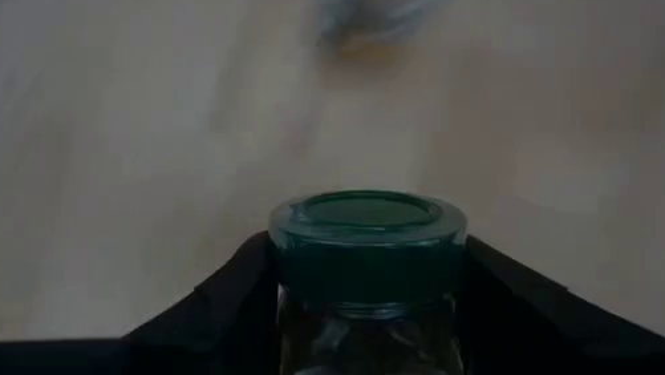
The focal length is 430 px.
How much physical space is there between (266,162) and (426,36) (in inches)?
3.27

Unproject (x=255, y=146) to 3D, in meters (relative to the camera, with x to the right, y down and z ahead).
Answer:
(-0.030, -0.016, 0.168)

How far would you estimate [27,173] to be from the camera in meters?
0.159

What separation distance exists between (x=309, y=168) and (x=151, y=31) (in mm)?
81

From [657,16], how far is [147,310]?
0.801 feet

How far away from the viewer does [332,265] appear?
83 mm

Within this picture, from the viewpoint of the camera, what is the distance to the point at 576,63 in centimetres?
18.2

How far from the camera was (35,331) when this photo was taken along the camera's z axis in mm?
160

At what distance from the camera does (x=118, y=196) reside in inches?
6.42

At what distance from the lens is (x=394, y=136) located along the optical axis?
6.85 inches

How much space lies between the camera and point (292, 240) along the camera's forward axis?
8.7 centimetres

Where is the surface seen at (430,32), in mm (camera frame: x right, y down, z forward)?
(40, -63, 175)

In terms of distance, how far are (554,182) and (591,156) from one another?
2.0 centimetres

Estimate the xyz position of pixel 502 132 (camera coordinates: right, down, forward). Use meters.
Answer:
(0.070, -0.023, 0.179)

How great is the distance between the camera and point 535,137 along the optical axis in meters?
0.180

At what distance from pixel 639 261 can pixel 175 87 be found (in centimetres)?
20.5

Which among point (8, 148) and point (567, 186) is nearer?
point (8, 148)

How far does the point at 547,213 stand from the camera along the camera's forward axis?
18.1 cm

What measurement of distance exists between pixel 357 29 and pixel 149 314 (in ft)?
0.454

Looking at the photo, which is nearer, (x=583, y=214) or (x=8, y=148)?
(x=8, y=148)
